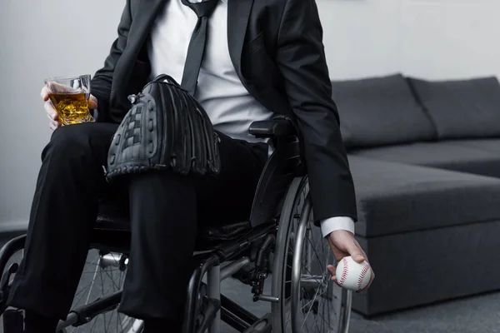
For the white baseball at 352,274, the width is 0.08 m.
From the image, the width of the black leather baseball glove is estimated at 0.20 m.
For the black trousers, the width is 0.40 m.
